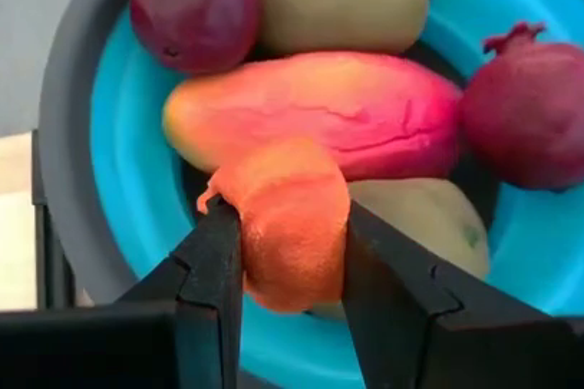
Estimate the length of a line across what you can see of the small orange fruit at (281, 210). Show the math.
Physical span ~ 3.6 cm
Opposite edges: (248, 153), (334, 301)
Span in the image = sqrt((334 - 248)**2 + (301 - 153)**2) = 171 px
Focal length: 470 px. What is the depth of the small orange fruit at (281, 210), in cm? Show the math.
Depth = focal length * physical span / span in the image = 470 * 3.6 / 171 = 9.9 cm
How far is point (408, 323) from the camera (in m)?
0.07
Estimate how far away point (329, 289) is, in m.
0.10
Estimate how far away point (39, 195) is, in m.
0.35
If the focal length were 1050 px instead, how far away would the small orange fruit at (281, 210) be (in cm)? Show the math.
Depth = focal length * physical span / span in the image = 1050 * 3.6 / 171 = 22.1 cm
